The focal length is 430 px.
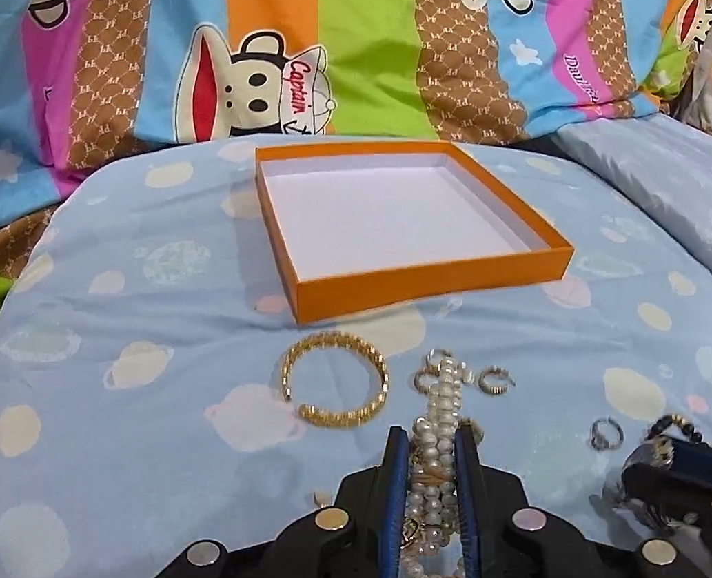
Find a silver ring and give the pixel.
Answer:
(607,433)

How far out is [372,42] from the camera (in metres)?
0.527

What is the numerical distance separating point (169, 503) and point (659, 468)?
0.212m

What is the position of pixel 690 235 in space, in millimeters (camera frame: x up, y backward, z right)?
(72, -375, 379)

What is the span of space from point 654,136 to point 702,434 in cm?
69.3

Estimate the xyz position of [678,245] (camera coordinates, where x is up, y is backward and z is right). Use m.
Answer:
(0.060, -0.387, 0.368)

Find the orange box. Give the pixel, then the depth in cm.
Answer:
(430, 284), 26.3 cm

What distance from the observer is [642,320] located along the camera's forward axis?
27.6cm

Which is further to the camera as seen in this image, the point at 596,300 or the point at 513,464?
the point at 596,300

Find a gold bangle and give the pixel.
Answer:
(337, 387)

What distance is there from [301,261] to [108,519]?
20.5cm

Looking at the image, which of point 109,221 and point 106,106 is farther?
point 106,106

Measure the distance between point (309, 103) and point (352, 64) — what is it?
0.279 ft

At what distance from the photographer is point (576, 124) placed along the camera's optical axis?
22.73 inches

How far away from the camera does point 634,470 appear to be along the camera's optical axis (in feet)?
0.445

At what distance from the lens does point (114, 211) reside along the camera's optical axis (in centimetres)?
33.9

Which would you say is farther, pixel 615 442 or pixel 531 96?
pixel 531 96

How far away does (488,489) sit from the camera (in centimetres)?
8.1

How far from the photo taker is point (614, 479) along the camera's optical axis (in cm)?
17.4

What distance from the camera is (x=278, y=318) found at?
0.829 ft
